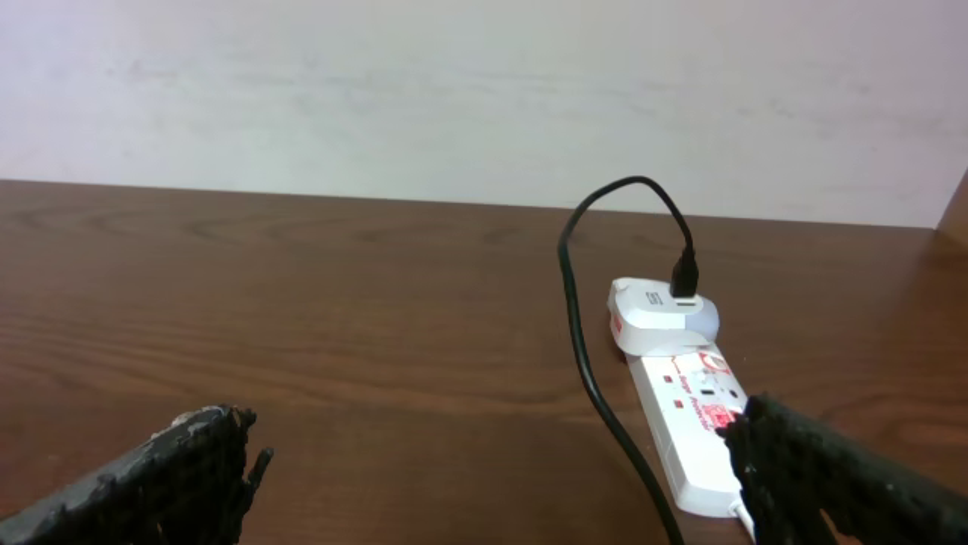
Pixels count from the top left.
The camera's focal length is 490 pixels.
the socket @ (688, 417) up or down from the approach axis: down
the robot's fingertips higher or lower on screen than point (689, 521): higher
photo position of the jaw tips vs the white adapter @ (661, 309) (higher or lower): lower
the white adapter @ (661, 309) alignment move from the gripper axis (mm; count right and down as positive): [123, 93]
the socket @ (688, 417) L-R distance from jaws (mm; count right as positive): 125
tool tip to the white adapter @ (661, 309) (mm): 272
